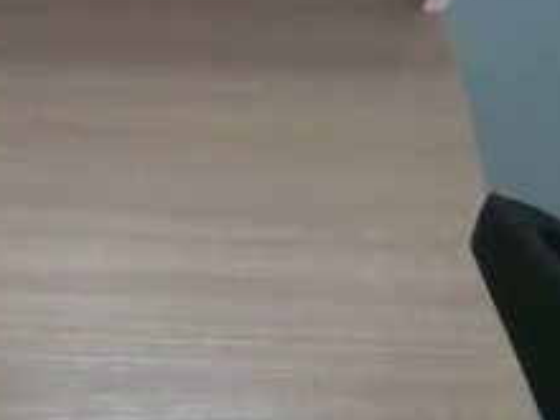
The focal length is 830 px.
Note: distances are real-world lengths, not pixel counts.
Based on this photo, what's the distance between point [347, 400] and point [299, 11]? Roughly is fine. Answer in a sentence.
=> The vector from point [347, 400] to point [299, 11] has a length of 0.29 metres.
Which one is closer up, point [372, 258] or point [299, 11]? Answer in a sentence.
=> Of point [299, 11] and point [372, 258], the one nearer the lens is point [372, 258].
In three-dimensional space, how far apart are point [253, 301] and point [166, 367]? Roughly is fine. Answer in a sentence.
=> The distance separating point [253, 301] and point [166, 367] is roughly 0.06 metres.
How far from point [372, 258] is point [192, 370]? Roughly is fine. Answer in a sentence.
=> The 3D distance between point [192, 370] and point [372, 258] comes to 0.13 metres.
